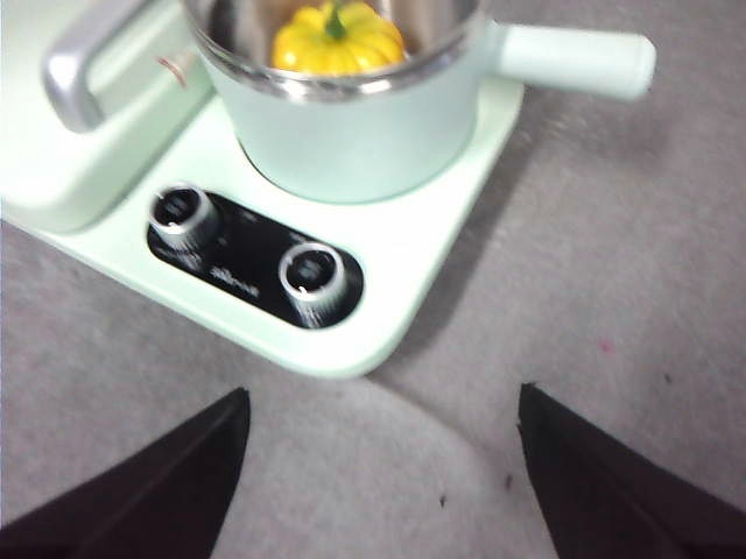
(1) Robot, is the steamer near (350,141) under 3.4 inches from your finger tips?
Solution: No.
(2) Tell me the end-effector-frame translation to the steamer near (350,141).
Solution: 0.6 inches left / 1.6 inches up / 6.3 inches forward.
